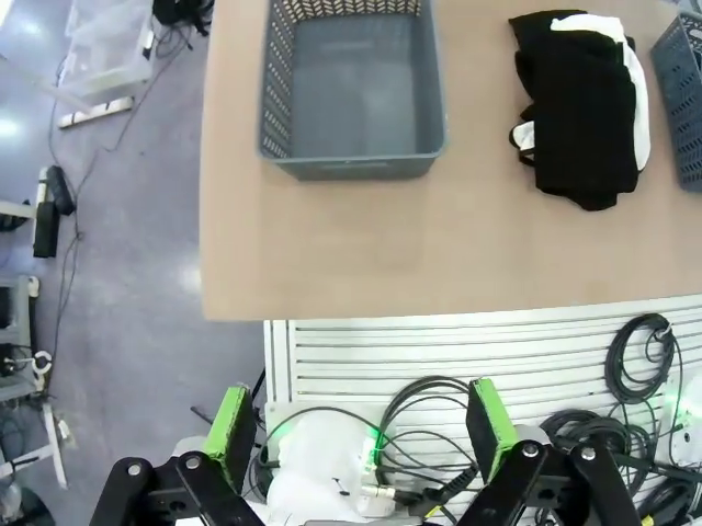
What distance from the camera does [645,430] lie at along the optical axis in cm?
61.5

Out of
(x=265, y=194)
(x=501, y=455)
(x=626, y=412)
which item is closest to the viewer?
(x=501, y=455)

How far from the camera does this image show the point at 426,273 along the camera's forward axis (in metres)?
0.540

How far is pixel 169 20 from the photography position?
1537 millimetres

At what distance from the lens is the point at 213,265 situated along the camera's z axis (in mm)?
572

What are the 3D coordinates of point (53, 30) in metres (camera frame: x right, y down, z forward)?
(-1.884, -1.499, 1.677)

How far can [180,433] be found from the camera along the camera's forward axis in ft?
4.884

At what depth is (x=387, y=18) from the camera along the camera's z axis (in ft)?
1.803

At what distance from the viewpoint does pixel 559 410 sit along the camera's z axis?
2.117 ft

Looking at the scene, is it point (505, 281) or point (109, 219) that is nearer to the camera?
point (505, 281)

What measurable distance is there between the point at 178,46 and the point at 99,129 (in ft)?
1.808

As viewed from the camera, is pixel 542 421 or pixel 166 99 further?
pixel 166 99

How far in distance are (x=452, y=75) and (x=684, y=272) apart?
0.506m

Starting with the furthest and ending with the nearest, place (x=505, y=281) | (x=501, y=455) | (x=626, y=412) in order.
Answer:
(x=626, y=412) > (x=505, y=281) > (x=501, y=455)

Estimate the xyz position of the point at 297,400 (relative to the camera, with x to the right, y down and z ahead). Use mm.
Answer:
(-93, 249, 696)

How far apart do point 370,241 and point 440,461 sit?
439 millimetres

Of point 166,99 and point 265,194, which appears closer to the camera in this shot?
point 265,194

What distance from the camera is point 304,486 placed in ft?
1.485

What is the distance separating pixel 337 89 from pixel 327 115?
0.150ft

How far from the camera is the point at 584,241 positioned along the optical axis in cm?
51.5

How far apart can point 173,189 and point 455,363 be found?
1345 millimetres

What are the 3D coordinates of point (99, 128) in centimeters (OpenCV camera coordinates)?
(-120.5, -65.8, 157.4)

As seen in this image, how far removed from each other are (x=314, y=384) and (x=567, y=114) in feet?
1.965
